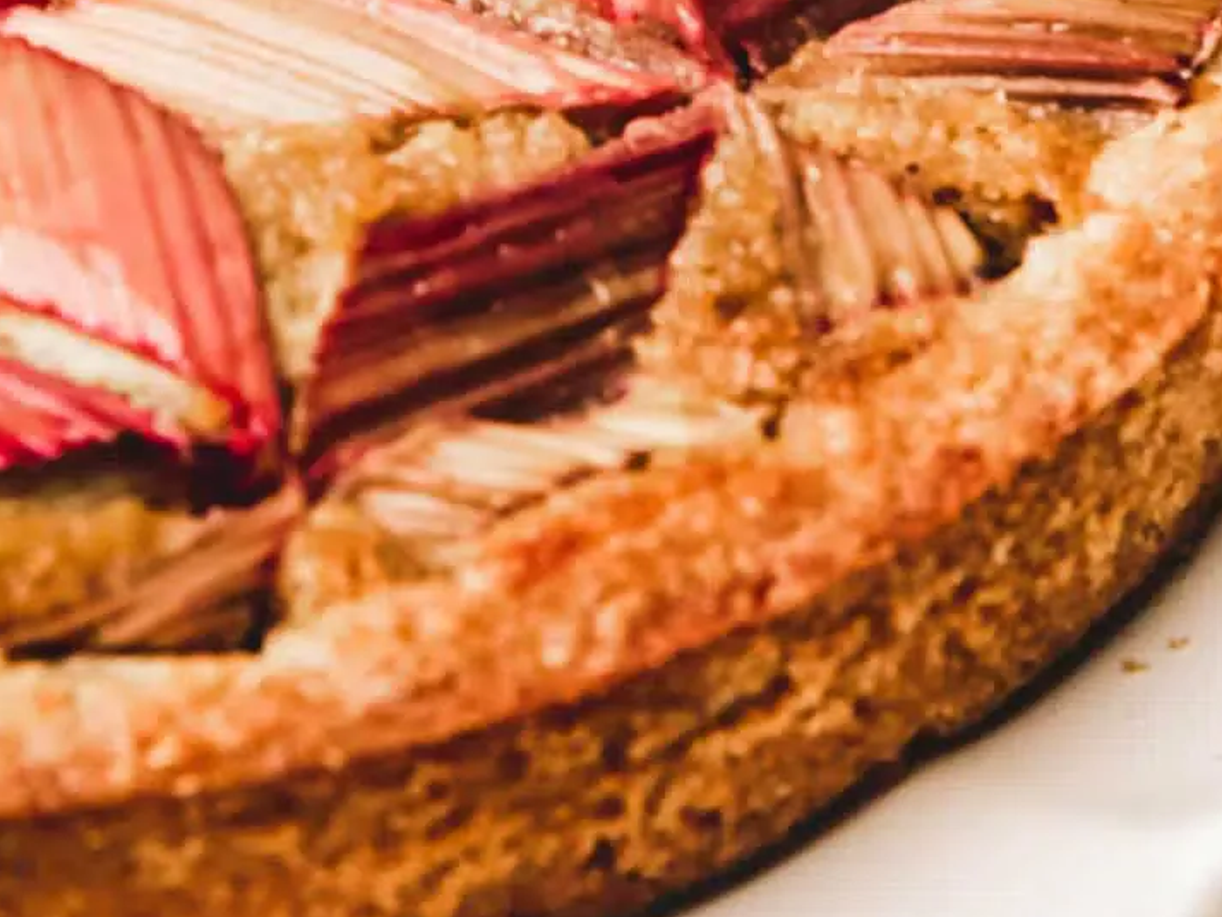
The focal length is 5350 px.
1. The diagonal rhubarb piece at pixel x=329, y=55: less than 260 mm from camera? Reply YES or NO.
NO
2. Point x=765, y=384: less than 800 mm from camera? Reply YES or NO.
YES
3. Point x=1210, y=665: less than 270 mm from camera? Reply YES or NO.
NO
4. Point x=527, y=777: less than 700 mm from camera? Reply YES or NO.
YES
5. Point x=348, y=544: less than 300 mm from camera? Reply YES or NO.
NO
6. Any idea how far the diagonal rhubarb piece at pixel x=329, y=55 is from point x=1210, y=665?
3.2 in
